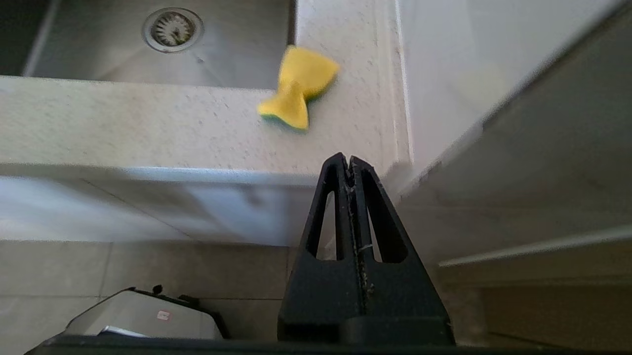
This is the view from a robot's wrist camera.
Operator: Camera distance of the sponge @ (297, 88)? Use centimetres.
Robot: Close to 34.0cm.
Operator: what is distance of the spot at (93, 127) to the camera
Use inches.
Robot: Roughly 12.9in.
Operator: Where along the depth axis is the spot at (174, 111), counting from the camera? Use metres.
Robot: Maybe 0.346m.
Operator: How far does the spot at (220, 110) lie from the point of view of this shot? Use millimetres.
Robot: About 353mm from the camera.
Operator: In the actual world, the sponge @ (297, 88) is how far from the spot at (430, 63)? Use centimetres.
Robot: ~13.6cm
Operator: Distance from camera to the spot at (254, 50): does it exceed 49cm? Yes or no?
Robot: yes
